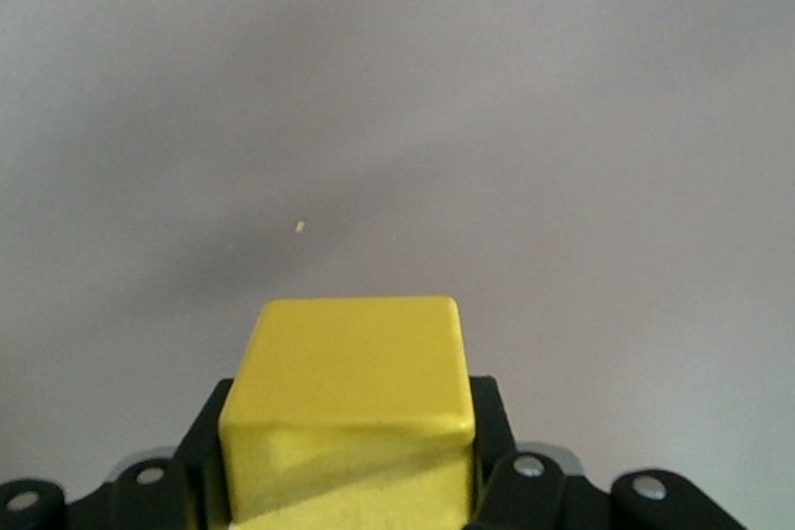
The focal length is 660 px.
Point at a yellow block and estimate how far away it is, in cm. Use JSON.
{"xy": [349, 417], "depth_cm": 12.3}
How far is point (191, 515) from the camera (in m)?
0.107
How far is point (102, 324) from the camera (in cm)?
40.7
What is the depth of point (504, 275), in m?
0.406
